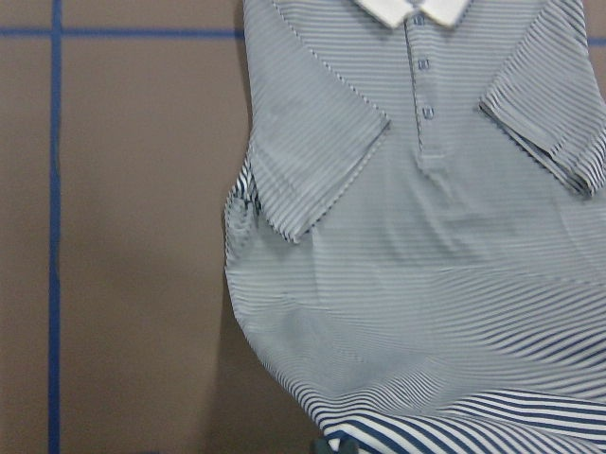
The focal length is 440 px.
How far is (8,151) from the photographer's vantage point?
0.405 meters

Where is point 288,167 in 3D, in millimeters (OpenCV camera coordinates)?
(-15, -60, 427)

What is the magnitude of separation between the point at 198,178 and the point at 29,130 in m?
0.159

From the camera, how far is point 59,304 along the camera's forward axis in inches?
15.71

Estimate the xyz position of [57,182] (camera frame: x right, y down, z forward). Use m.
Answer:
(-0.229, -0.044, 0.410)

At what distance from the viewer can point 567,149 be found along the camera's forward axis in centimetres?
47.4

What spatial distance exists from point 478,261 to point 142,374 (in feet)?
1.143

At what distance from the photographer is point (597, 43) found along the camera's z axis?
0.504m

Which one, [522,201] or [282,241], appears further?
[522,201]

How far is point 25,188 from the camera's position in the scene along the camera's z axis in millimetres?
404

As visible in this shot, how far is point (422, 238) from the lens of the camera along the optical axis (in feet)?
1.461

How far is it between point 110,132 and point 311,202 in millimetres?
205

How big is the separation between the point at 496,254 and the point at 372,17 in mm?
282

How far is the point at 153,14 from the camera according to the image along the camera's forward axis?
439mm

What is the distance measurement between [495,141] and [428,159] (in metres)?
0.084

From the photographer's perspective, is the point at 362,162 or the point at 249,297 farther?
the point at 362,162

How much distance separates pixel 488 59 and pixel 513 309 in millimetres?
271

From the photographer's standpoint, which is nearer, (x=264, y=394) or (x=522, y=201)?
(x=264, y=394)

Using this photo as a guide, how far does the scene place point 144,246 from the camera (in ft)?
1.370

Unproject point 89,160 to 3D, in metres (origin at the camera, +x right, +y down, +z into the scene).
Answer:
(-0.203, -0.066, 0.418)

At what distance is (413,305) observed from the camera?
0.432 meters
